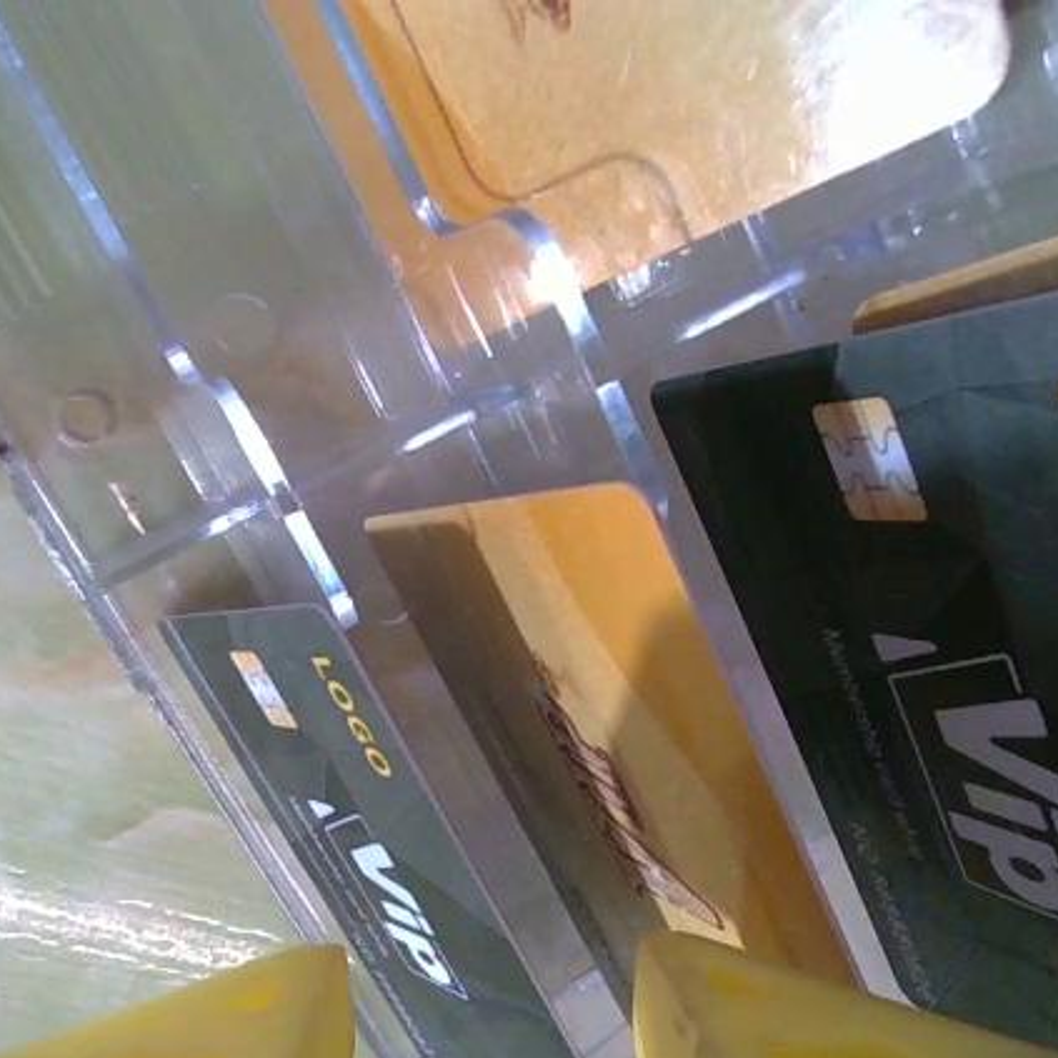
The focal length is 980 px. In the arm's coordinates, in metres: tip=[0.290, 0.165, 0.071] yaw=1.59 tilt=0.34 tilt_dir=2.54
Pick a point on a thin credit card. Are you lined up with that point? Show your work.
Thin credit card: pixel (986, 544)
Going straight down, the gripper lands at: (461, 904)
Gap right in the image ≈ 0.035 m
Gap up in the image ≈ 0.042 m
Image right, in the arm's axes = (cos(yaw), sin(yaw)) = (cos(1.59), sin(1.59)) = (-0.019, 1.000)
Image up, in the arm's axes = (-sin(yaw), cos(yaw)) = (-1.000, -0.019)
Move = gap right × image right + gap up × image up = 0.035 × (-0.019, 1.000) + 0.042 × (-1.000, -0.019) = (-0.043, 0.034) m
Goal = tip + move = (0.290, 0.165) + (-0.043, 0.034) = (0.247, 0.199) m
Distance to move = √((-0.043)² + 0.034²) = 0.055 m
Lined up (within 0.02 m)? 0.055 ≥ 0.02, so no
